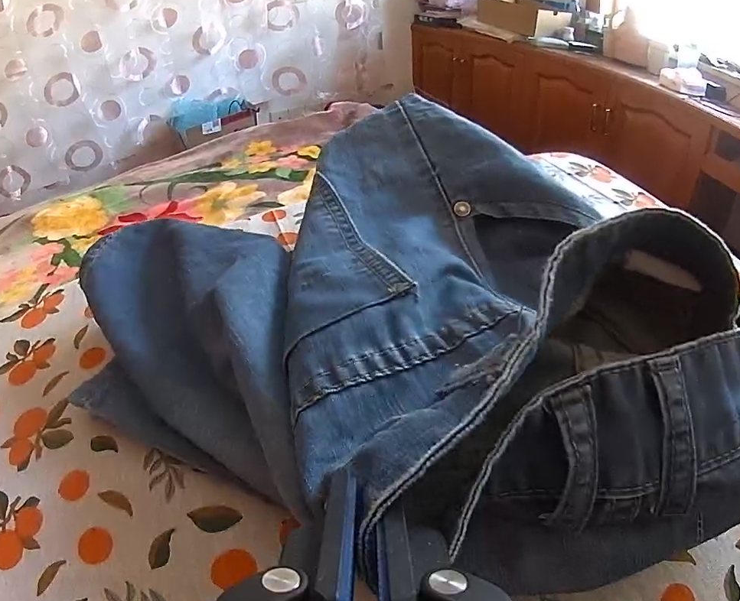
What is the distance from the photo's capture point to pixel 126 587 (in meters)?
0.16

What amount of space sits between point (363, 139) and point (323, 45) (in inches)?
72.36

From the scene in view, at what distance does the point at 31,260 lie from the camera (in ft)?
2.64

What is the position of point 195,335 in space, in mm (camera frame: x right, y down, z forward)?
(-88, 16, 228)

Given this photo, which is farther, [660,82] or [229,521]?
[660,82]

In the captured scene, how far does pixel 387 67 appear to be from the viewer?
79.67 inches

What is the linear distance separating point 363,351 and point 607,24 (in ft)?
6.25

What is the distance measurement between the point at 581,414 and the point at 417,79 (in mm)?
2279

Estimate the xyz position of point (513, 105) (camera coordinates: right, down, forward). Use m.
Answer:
(0.542, -0.768, 1.667)

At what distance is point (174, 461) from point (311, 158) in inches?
39.58

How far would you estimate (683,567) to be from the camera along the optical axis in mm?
155

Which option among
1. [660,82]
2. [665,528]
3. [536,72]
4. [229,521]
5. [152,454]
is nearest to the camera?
[665,528]

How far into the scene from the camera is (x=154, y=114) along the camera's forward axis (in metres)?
1.67

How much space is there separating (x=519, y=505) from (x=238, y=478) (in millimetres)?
128

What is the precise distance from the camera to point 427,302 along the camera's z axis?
0.20m

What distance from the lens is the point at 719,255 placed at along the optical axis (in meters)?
0.14

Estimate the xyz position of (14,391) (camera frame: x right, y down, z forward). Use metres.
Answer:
(-0.240, 0.050, 0.249)

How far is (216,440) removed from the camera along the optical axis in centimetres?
19.6

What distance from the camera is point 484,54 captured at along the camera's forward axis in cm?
169.5

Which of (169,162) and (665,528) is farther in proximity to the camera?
(169,162)

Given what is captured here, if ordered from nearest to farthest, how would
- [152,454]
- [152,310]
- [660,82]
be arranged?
[152,454] < [152,310] < [660,82]

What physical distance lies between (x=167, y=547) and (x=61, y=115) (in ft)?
6.22

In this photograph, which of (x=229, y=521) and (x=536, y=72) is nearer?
(x=229, y=521)
